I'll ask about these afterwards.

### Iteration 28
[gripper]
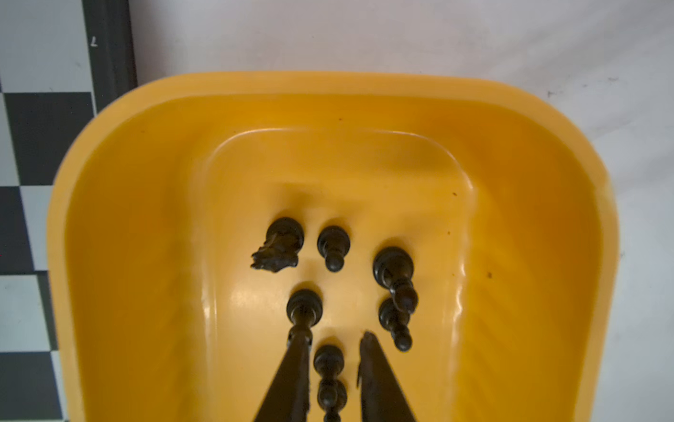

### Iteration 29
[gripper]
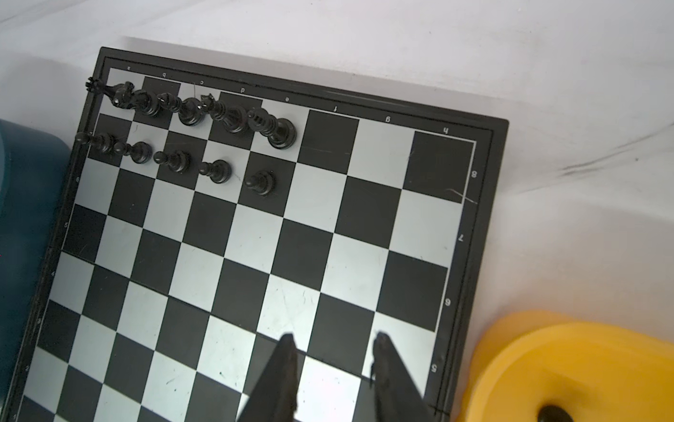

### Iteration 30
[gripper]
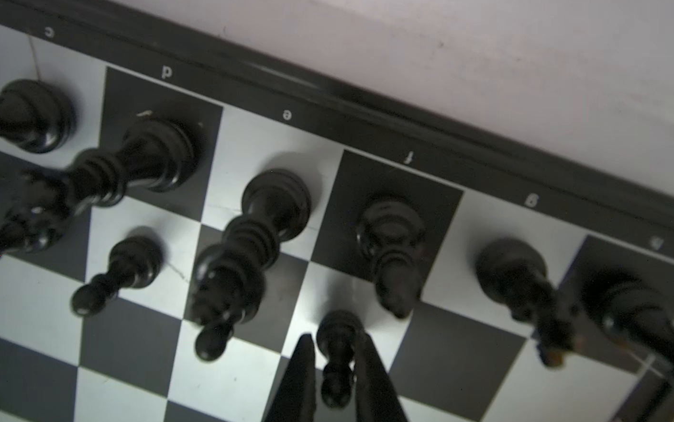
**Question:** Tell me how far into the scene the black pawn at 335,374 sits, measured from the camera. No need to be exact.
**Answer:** around 9 cm

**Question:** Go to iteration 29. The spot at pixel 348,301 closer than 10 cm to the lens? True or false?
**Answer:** false

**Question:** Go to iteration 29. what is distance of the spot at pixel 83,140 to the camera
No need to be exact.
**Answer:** around 23 cm

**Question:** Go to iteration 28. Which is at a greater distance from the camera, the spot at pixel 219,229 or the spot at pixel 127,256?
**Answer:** the spot at pixel 219,229

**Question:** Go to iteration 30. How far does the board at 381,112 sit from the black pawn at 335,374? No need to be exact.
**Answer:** around 7 cm

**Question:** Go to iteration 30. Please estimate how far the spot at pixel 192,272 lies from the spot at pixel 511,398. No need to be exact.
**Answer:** around 11 cm

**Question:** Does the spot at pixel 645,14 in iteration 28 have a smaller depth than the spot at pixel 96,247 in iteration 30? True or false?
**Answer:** false

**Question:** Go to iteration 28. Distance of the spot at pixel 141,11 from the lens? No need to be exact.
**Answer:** around 13 cm

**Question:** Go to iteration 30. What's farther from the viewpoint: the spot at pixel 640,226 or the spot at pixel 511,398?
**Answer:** the spot at pixel 511,398

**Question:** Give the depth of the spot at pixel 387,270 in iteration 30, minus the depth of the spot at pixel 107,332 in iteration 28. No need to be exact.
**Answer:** -4 cm

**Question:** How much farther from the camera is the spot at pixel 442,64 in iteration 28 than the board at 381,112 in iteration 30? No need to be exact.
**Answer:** 6 cm

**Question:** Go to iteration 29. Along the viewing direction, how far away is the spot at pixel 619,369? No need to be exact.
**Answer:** around 19 cm

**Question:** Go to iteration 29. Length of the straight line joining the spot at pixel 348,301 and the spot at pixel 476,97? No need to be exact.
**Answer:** around 15 cm

